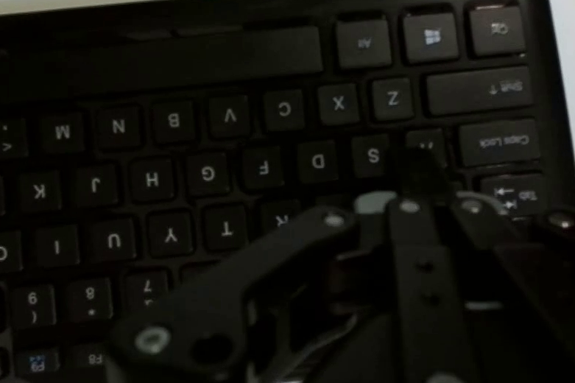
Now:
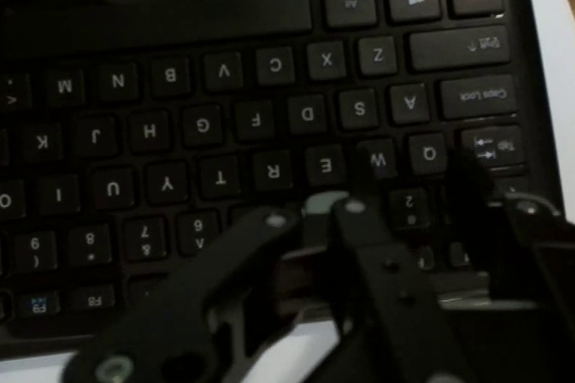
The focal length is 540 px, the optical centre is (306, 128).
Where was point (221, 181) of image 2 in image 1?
[227, 232]
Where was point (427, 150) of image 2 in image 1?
hidden
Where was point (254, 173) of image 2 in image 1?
[262, 224]
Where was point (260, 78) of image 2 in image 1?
[268, 123]
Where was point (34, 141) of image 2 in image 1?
[31, 190]
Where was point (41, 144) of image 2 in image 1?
[38, 194]
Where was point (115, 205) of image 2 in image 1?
[117, 257]
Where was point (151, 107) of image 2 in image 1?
[153, 154]
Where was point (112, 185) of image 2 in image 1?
[113, 237]
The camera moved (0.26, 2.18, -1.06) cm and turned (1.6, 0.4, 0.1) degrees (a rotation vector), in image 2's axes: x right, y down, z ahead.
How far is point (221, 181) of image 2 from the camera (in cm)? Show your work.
Match in image 1: (227, 232)
Lens distortion: small
Corrected for the turn = (227, 232) rotated by (-1.6, -0.4, -0.1) degrees = (223, 248)
Parallax in y = 248 - 181 = 67 px
Pixels from centre = 248 - 128 = 120 px
Depth = (focal length * move down - pixels from centre * move ahead) / parallax = (540 * 2.18 - 120 * (-1.06)) / 67 = (1177.2 - (-127.2)) / 67 = 1304.4 / 67 = 19.5 cm
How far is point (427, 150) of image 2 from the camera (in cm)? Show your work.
Match in image 1: hidden, so can't triangulate
Depth by eye ≈ 19.6 cm
